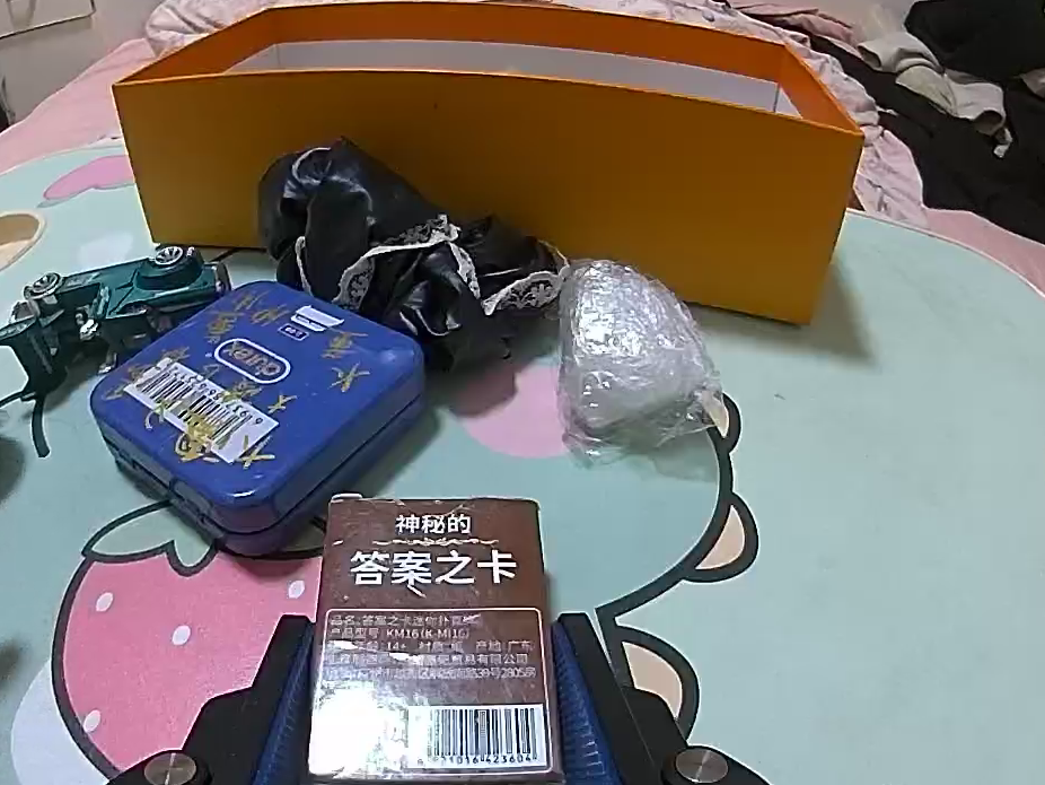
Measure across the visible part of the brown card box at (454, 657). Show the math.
Real size ≈ 3.7 cm
Edges: (316, 655), (547, 659)
Size in pixels = √((547 - 316)² + (659 - 655)²) = 231 px
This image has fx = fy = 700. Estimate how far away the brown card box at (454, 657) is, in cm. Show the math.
Depth = focal length × real size / size in pixels = 700 × 3.7 / 231 = 11.2 cm
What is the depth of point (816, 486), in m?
0.15
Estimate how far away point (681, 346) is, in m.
0.15
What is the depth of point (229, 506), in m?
0.14
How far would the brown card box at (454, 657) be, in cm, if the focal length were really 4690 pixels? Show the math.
Depth = focal length × real size / size in pixels = 4690 × 3.7 / 231 = 75.1 cm
